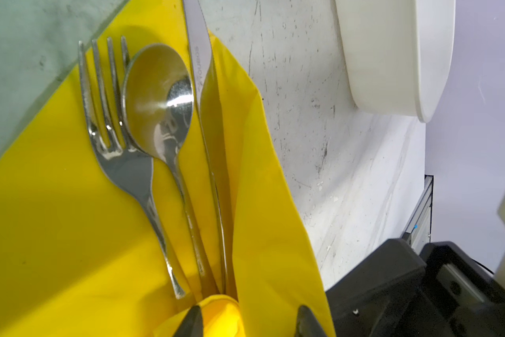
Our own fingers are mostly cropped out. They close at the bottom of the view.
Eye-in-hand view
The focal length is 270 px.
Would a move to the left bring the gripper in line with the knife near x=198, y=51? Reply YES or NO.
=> YES
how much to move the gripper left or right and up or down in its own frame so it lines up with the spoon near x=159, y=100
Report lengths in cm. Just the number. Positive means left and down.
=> 3.7, -6.2
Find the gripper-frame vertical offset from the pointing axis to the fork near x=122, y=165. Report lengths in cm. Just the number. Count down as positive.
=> -3.8
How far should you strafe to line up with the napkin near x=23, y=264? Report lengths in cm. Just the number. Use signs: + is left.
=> 8.0
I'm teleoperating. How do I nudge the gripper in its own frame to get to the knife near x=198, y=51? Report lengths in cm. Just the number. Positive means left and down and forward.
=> 2.6, -7.7, 8.7
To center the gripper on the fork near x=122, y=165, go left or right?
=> left
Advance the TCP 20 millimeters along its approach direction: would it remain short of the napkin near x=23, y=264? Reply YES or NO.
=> NO
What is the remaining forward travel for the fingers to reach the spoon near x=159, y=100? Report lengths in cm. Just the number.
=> 5.0
